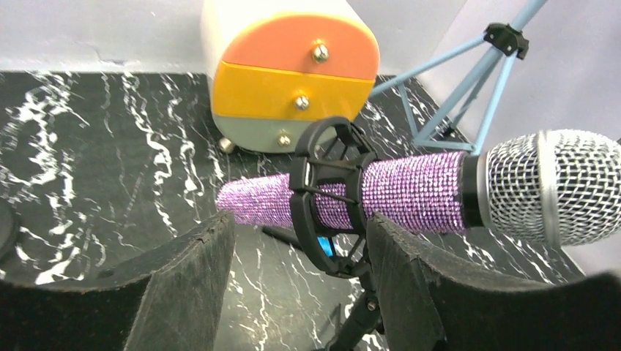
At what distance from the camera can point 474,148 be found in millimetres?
518

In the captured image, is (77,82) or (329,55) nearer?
(329,55)

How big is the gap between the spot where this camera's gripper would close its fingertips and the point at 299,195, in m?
0.04

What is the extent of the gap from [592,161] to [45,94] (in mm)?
612

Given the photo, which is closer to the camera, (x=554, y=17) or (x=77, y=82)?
(x=77, y=82)

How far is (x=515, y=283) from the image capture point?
0.06 m

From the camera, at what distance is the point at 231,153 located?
51.2 cm

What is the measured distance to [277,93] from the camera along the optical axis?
16.59 inches

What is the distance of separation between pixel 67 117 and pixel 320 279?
16.88 inches

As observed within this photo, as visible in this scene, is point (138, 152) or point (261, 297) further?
point (138, 152)

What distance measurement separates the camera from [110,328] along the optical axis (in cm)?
5.5

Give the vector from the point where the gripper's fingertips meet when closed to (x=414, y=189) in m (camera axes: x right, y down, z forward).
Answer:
(0.057, -0.013, 0.006)

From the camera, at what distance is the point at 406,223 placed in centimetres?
16.7

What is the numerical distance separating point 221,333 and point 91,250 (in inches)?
6.97

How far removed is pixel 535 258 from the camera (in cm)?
61.0

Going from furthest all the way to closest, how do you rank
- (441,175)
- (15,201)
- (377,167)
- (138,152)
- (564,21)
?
(564,21)
(138,152)
(15,201)
(377,167)
(441,175)

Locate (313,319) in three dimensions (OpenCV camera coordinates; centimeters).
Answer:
(1.1, 17.7, 39.7)

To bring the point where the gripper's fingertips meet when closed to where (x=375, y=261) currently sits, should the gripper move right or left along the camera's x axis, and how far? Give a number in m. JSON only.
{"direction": "right", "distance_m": 0.031}

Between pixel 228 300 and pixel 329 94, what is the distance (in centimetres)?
30.3

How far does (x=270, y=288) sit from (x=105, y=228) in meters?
0.21

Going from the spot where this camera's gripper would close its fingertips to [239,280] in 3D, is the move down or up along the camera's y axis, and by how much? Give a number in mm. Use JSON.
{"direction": "down", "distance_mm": 110}

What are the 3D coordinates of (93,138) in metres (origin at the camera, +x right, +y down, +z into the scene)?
(-0.300, -0.057, 0.445)

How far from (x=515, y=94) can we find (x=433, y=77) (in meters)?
0.23

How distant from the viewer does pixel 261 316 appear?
0.38 m

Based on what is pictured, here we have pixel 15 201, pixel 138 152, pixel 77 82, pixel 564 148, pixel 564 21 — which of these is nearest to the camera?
pixel 564 148

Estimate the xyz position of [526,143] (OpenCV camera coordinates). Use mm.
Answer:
(99, -16, 140)

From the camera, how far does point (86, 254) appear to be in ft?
1.16
